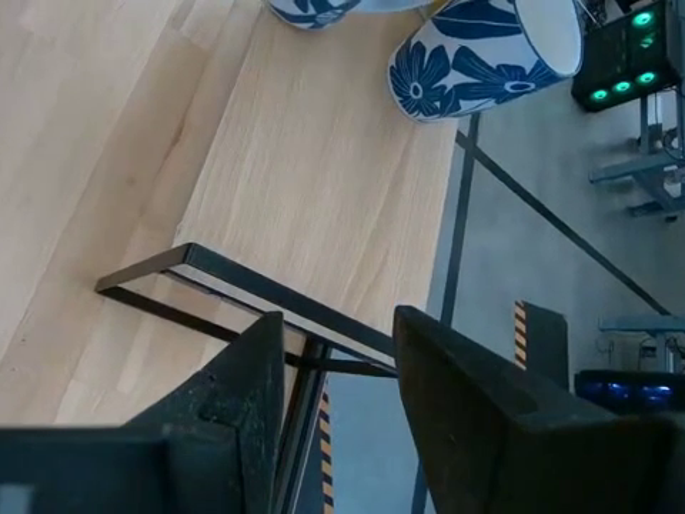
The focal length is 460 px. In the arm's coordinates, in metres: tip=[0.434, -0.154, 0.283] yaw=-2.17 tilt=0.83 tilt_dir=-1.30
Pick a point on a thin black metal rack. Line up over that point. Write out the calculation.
Thin black metal rack: pixel (250, 279)
Spot straight below the gripper: (66, 355)
Offset right in the picture ≈ 0.044 m
Offset up in the picture ≈ 0.035 m
Picture right, in the arm's axes = (cos(yaw), sin(yaw)) = (cos(-2.17), sin(-2.17)) = (-0.564, -0.826)
Picture up, in the arm's axes = (-sin(yaw), cos(yaw)) = (0.826, -0.564)
Move = offset right × picture right + offset up × picture up = 0.044 × (-0.564, -0.826) + 0.035 × (0.826, -0.564) = (0.004, -0.056) m
Target = tip + move = (0.434, -0.154) + (0.004, -0.056) = (0.438, -0.210) m
Length of the move = √(0.004² + (-0.056)²) = 0.056 m
Lined up already (within 0.02 m)? 0.056 ≥ 0.02, so no
